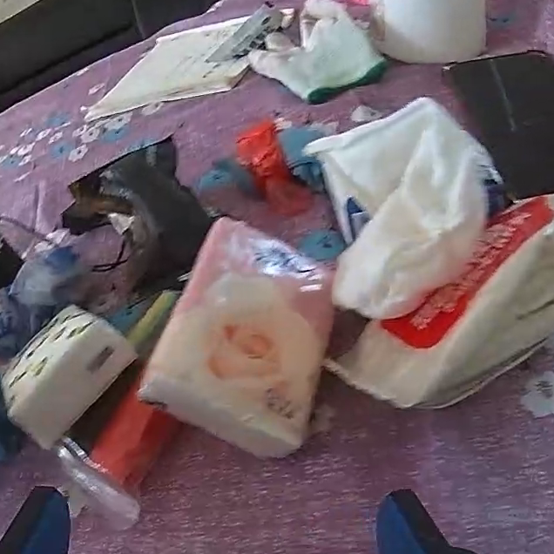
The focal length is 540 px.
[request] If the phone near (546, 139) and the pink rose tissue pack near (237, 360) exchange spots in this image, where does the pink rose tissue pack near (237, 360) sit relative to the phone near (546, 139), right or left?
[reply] Right.
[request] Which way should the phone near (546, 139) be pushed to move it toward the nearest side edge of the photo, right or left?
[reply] Right.
